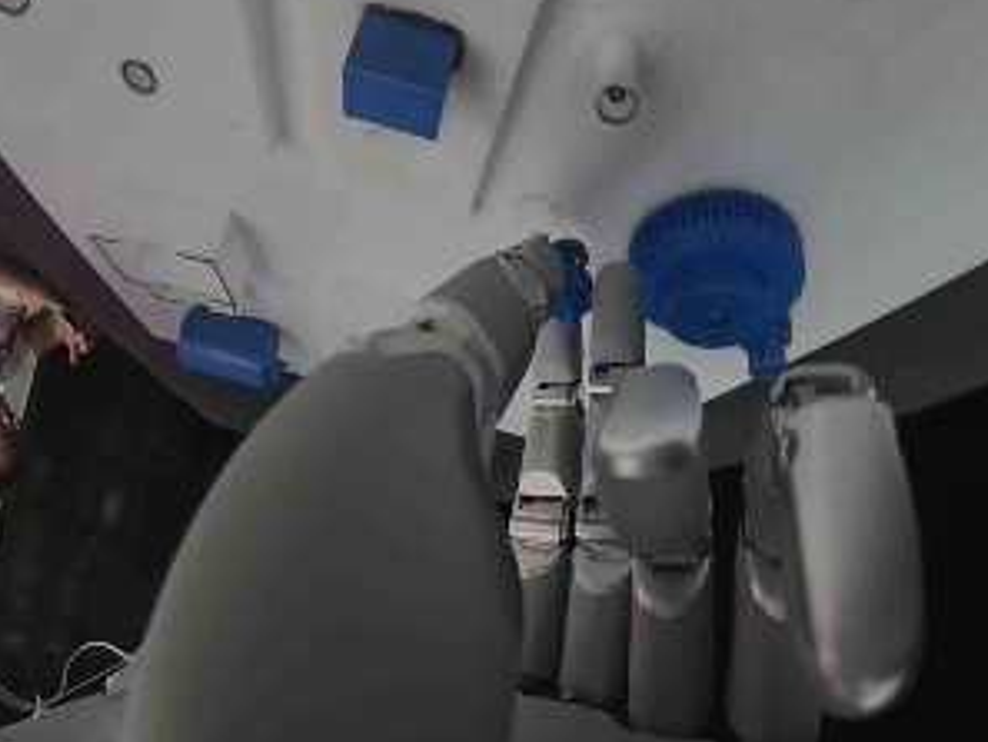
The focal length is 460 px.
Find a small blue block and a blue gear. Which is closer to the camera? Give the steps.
Small blue block: at (400, 71), depth: about 7.7 cm
Blue gear: at (716, 264), depth: about 11.8 cm
Comparison: 7.7 < 11.8
Answer: small blue block
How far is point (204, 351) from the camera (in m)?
0.244
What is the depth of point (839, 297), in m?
0.131
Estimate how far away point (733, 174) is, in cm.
10.5
